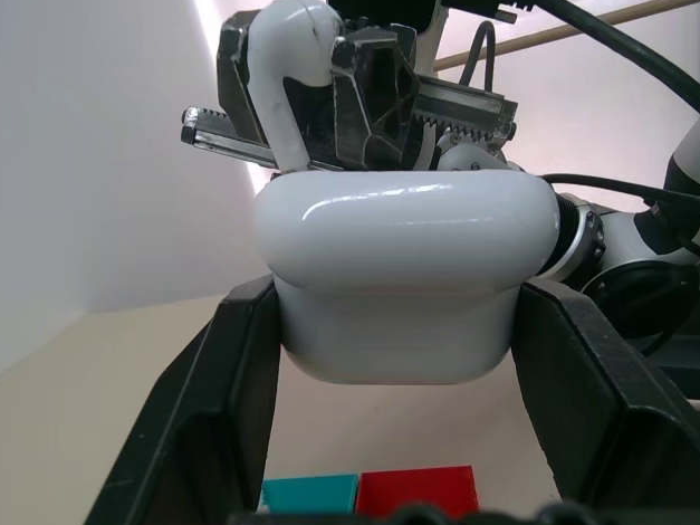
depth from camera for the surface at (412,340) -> 3.5 inches.
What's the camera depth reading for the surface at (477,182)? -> 2.9 inches.
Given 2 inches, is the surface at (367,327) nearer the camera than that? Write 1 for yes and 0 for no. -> 0
